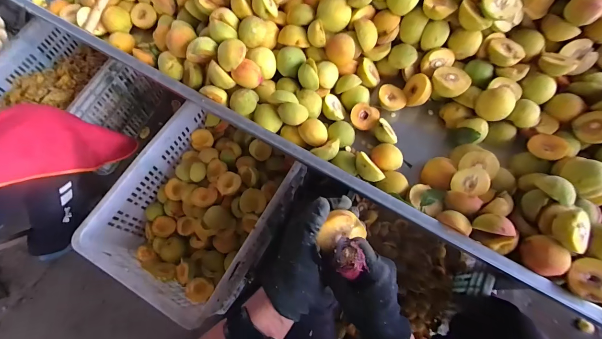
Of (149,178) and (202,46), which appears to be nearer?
(202,46)

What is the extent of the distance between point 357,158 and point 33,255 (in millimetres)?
988

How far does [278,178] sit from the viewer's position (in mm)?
788

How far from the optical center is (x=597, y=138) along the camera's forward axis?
0.538 meters

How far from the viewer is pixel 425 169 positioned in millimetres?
565

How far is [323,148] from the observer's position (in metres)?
0.528

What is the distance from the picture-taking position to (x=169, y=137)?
767 millimetres

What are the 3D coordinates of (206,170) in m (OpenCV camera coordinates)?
(-0.261, 0.003, 0.790)

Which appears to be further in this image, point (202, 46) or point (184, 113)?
point (184, 113)

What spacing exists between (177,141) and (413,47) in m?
0.632

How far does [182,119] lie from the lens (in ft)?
2.564

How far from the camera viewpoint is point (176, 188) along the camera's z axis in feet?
2.599

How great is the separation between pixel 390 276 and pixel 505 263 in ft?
0.714

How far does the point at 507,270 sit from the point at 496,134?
283 mm

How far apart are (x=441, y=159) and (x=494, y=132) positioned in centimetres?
14.9

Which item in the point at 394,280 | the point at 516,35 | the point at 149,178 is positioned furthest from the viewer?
the point at 149,178

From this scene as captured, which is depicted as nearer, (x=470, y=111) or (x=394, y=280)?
(x=394, y=280)

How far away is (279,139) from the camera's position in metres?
0.540

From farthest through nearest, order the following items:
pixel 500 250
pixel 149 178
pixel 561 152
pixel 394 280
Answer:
1. pixel 149 178
2. pixel 561 152
3. pixel 500 250
4. pixel 394 280

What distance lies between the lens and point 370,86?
61.7 centimetres

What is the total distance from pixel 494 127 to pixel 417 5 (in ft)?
0.938

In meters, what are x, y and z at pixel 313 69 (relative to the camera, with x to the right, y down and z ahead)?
(0.023, -0.192, 0.560)

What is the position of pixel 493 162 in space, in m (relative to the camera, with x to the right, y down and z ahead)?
(0.331, -0.012, 0.512)
